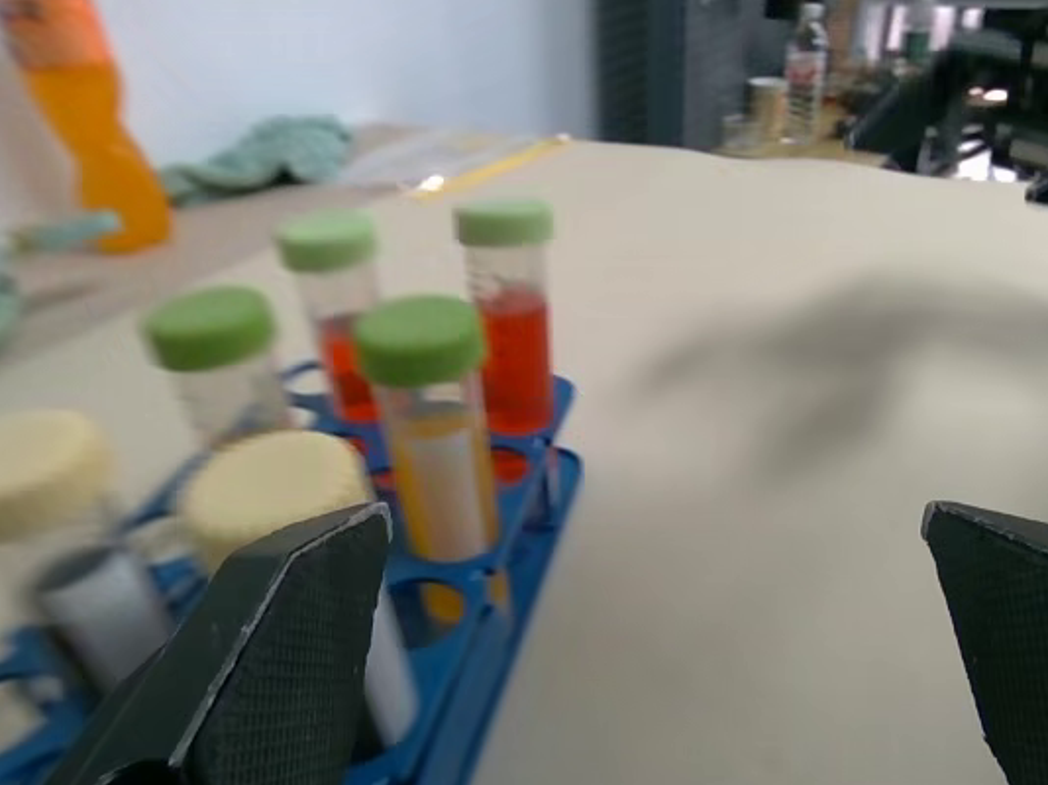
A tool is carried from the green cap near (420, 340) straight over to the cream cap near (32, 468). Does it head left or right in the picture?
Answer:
Left
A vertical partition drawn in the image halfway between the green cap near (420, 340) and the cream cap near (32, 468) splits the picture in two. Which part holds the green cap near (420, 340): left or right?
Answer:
Right
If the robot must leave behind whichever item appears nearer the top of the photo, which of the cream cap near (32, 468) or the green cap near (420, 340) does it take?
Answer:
The cream cap
